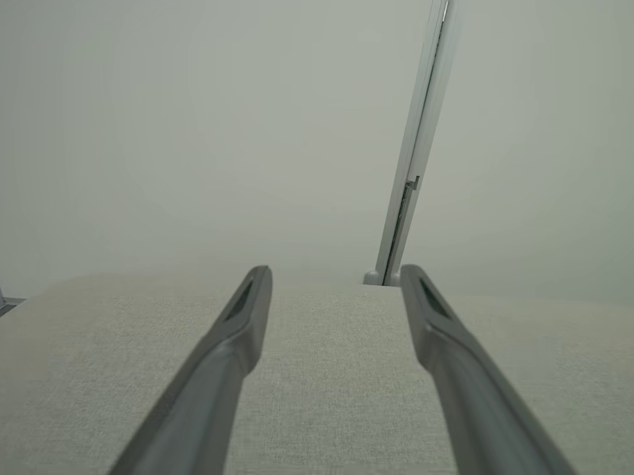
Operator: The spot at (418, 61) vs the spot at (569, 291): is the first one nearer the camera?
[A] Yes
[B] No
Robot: A
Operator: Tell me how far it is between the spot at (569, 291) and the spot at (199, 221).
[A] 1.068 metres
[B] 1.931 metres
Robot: A
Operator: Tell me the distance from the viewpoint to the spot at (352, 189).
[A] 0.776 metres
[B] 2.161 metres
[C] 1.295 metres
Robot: A
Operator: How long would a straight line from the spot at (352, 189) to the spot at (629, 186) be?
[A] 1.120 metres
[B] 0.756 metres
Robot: B
